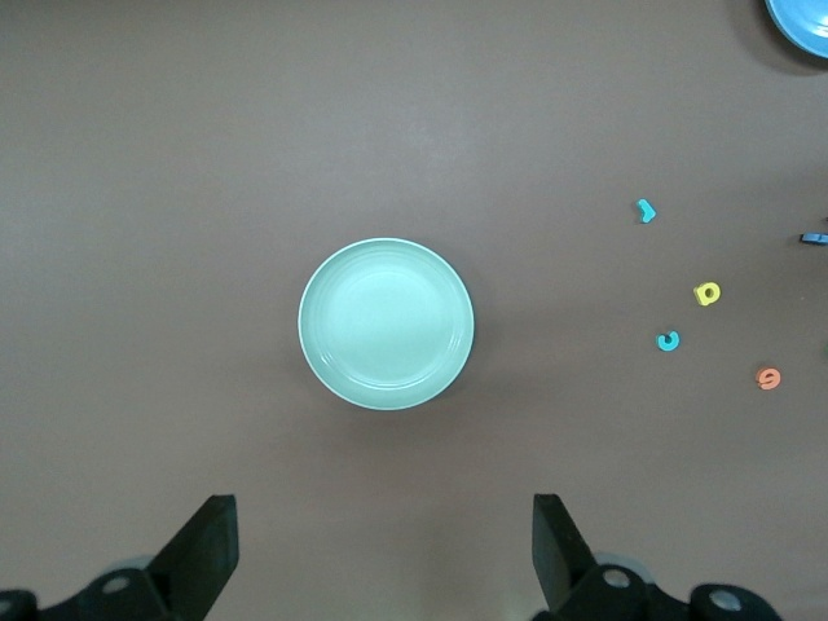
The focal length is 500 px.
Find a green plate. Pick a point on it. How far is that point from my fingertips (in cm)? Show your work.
Where the fingertips would meet: at (386, 505), depth ≈ 16.4 cm
Green plate: at (386, 316), depth ≈ 58.3 cm
Forward = object depth - fingertip depth = 58.3 - 16.4 = 41.9 cm
Right of the fingertips ≈ -2.7 cm
Down from the fingertips ≈ -6.2 cm
Total distance = sqrt(forward^2 + right^2 + down^2) = sqrt(41.9^2 + (-2.7)^2 + (-6.2)^2) = 42.4 cm
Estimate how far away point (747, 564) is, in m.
0.646
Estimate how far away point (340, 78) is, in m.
0.542
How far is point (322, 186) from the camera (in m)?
0.562
